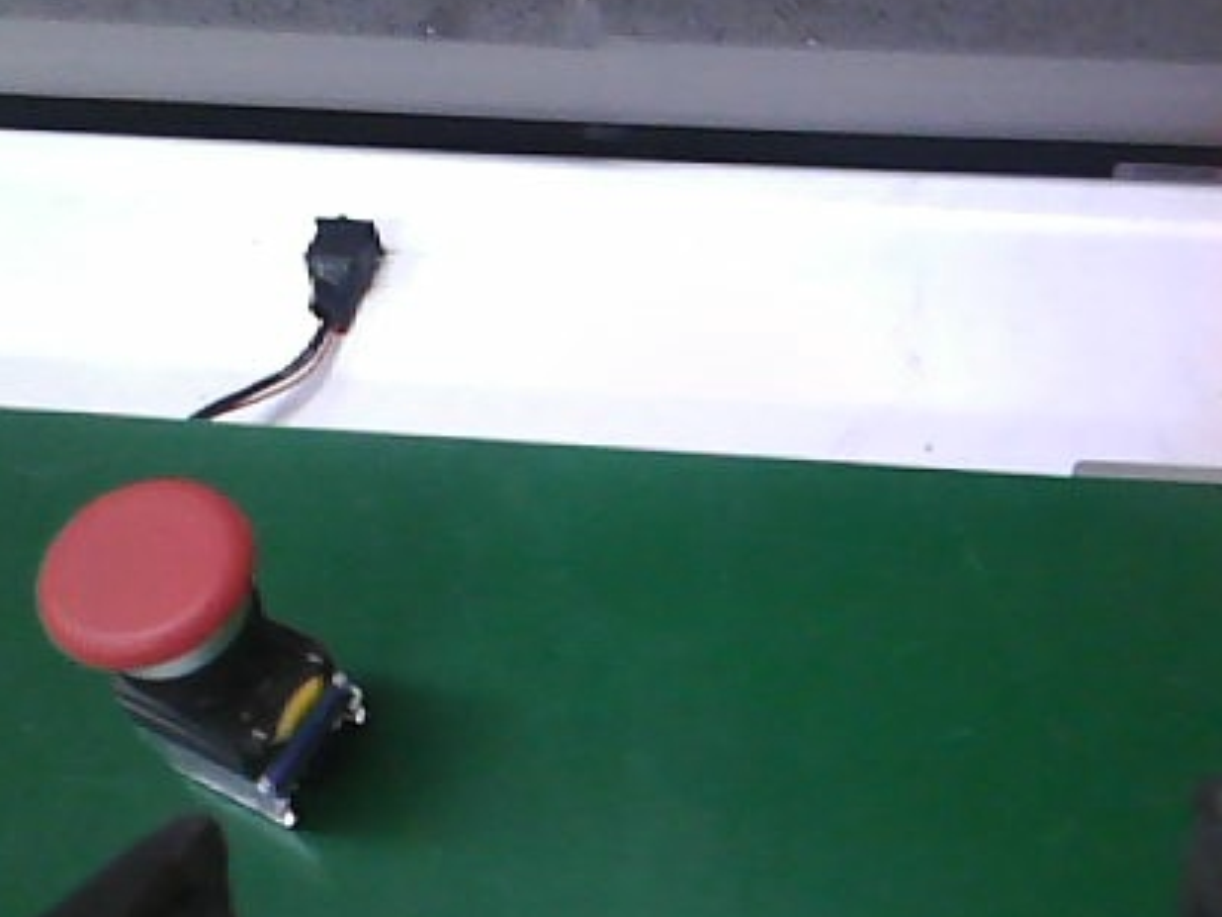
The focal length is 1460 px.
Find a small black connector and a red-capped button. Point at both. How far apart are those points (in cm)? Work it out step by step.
Small black connector: pixel (342, 256), depth: about 48.1 cm
Red-capped button: pixel (146, 574), depth: about 24.9 cm
Offset across the image: about 9.7 cm
Depth offset = 48.1 - 24.9 = 23.2 cm
Straight-line distance = sqrt(offset across the image^2 + depth offset^2) = sqrt(9.7^2 + 23.2^2) = 25.1 cm
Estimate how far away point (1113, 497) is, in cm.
33.8
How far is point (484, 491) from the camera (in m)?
0.353
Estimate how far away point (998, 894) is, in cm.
28.9
